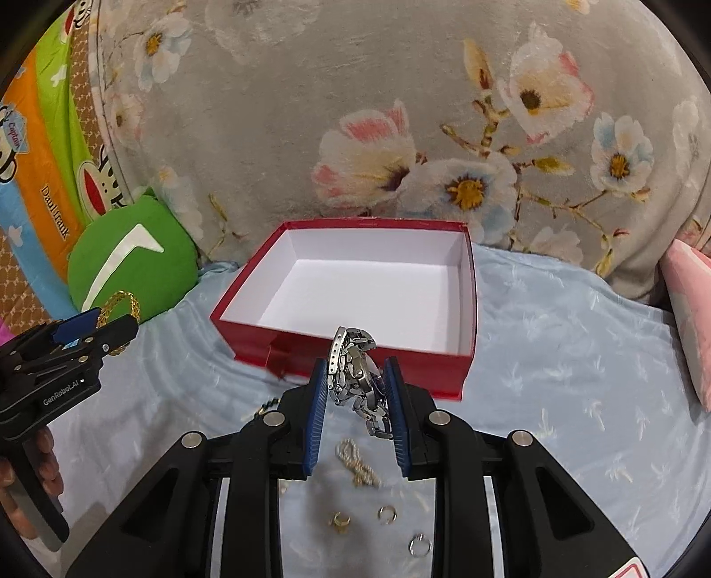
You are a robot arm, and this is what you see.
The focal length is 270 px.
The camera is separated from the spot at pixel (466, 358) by 242 mm.
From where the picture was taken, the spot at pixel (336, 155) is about 403 mm away.
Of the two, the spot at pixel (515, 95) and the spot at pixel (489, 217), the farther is the spot at pixel (489, 217).
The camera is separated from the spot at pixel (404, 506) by 205 mm.
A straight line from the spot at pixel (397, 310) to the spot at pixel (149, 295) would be 523 mm long.
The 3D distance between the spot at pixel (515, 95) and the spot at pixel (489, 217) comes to 226 mm.
